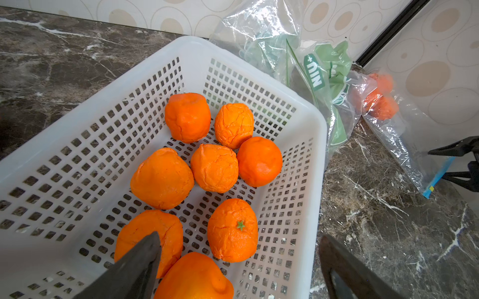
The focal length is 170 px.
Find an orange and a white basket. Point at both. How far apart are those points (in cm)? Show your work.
Orange: at (162, 183), depth ≈ 18.6 cm
White basket: at (68, 202), depth ≈ 17.5 cm
Offset across the image ≈ 9.5 cm
Depth offset = 18.6 − 17.5 = 1.1 cm
Straight-line distance = √(offset across the image² + depth offset²) = √(9.5² + 1.1²) = 9.6 cm
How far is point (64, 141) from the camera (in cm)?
15.2
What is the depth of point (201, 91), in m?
0.313
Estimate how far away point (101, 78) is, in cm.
30.5
